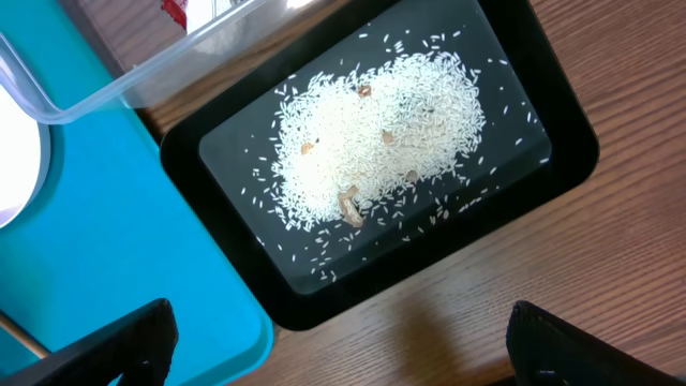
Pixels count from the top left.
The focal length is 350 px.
**Does the black tray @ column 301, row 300 appear on the right-hand side relative to the gripper?
Options: No | Yes**
No

**How far in front of the end effector tip, along its axis, is the black tray?
Options: 172 mm | 63 mm | 104 mm**
172 mm

